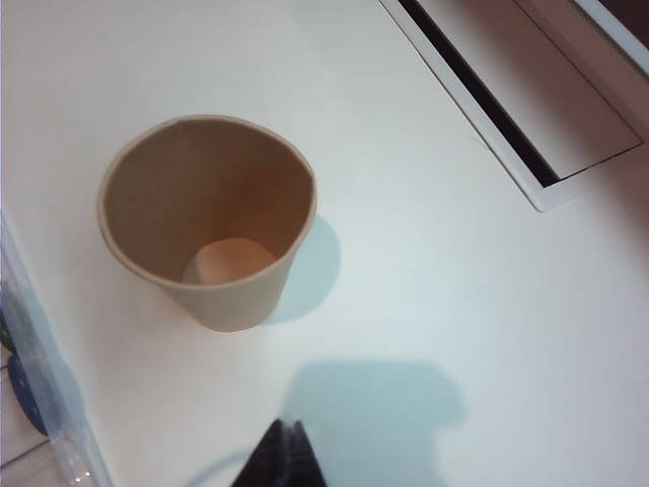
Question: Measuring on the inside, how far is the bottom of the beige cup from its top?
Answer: 88 mm

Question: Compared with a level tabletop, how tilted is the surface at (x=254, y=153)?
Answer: 81 deg

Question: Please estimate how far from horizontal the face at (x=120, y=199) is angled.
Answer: 80 deg

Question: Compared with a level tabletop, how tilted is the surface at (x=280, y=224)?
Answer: 86 deg

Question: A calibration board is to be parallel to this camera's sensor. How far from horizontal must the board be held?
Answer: 26 deg

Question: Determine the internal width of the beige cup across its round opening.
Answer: 69 mm

